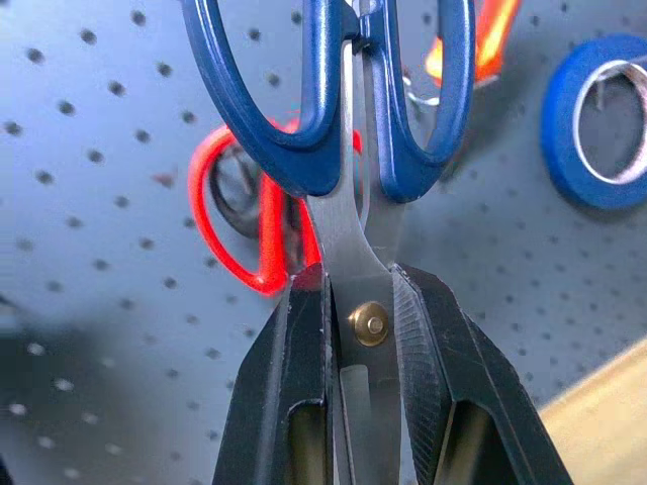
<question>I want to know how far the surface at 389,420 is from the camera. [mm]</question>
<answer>93 mm</answer>
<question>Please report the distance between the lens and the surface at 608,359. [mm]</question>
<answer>340 mm</answer>
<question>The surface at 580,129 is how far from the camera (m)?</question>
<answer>0.274 m</answer>
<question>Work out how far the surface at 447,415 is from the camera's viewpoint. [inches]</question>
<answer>2.4 in</answer>
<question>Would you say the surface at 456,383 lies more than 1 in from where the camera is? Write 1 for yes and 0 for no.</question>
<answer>1</answer>
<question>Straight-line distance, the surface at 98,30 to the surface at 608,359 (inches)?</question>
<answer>17.2 in</answer>
